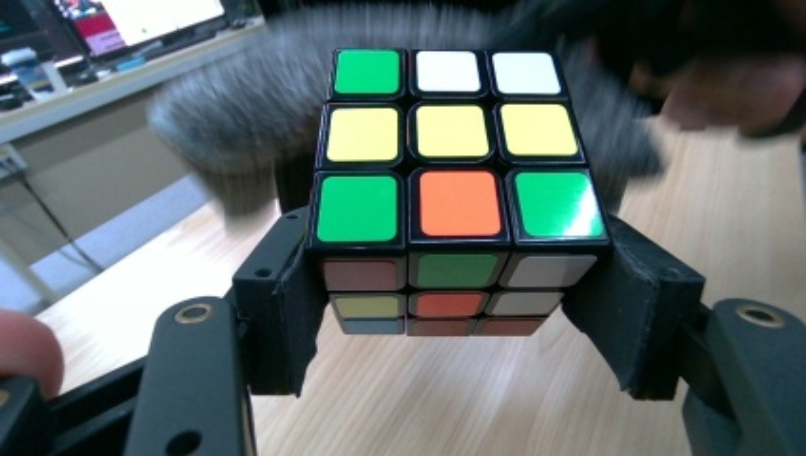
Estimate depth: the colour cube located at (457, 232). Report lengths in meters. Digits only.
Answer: 0.080
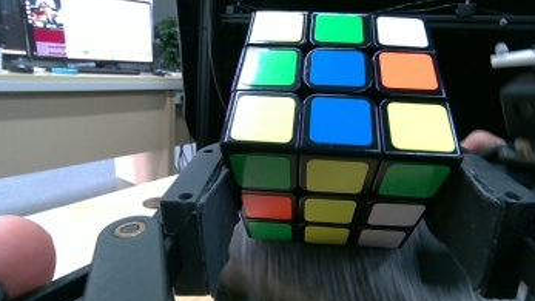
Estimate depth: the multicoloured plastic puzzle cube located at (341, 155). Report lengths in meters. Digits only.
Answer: 0.082
